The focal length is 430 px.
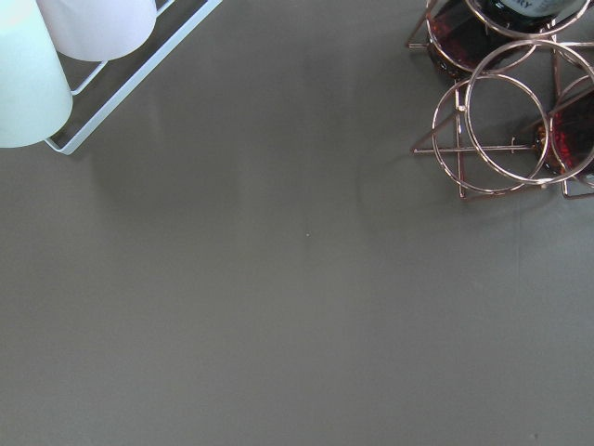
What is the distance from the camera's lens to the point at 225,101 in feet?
1.193

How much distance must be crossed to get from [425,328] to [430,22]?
0.247 metres

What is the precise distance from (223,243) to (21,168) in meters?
0.178

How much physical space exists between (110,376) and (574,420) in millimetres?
389

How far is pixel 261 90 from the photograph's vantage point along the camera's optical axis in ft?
1.196

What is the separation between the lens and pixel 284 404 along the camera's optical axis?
0.357m

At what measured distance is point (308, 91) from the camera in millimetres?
366

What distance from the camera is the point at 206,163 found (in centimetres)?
36.2

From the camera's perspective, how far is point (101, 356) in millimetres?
355

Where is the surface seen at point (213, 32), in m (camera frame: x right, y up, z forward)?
(-0.071, 0.163, 0.365)

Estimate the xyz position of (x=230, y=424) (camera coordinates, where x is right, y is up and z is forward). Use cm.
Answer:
(-5.5, -16.3, 35.5)

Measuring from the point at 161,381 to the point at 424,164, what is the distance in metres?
0.283

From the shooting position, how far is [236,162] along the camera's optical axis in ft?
1.189

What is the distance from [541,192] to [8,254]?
45.0 cm

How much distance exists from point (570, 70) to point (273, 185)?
0.277 m

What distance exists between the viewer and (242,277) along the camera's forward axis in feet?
1.180

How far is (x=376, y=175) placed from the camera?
14.37 inches

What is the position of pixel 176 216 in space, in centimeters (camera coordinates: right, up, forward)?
(-10.0, 0.7, 36.0)
